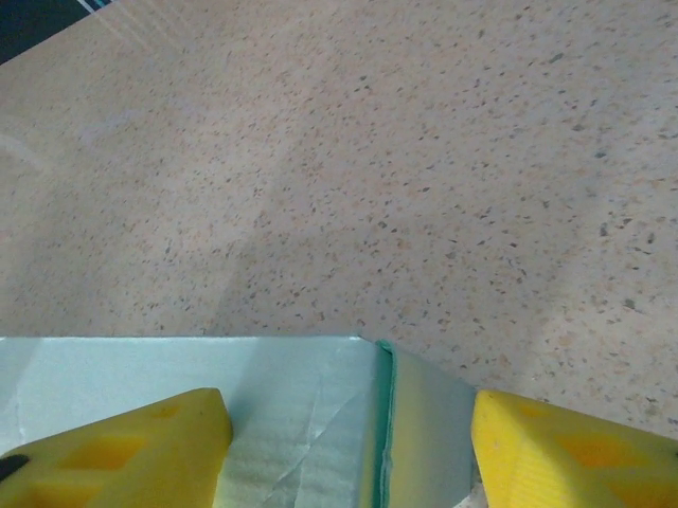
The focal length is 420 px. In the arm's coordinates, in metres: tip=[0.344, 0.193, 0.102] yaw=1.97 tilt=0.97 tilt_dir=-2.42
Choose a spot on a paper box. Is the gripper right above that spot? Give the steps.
Paper box: pixel (346, 422)
Going straight down, the gripper lands at: (346, 412)
Gap right in the image: about 0.002 m
Gap up in the image: about -0.003 m
Image right, in the arm's axes = (cos(yaw), sin(yaw)) = (cos(1.97), sin(1.97)) = (-0.389, 0.921)
Image up, in the arm's axes = (-sin(yaw), cos(yaw)) = (-0.921, -0.389)
Move = gap right * image right + gap up * image up = 0.002 * (-0.389, 0.921) + (-0.003) * (-0.921, -0.389) = (0.002, 0.003) m
Target = tip + move = (0.344, 0.193) + (0.002, 0.003) = (0.346, 0.196) m
Length of the move = sqrt(0.002^2 + 0.003^2) = 0.004 m
Lined up (within 0.02 m)? 0.004 < 0.02, so yes
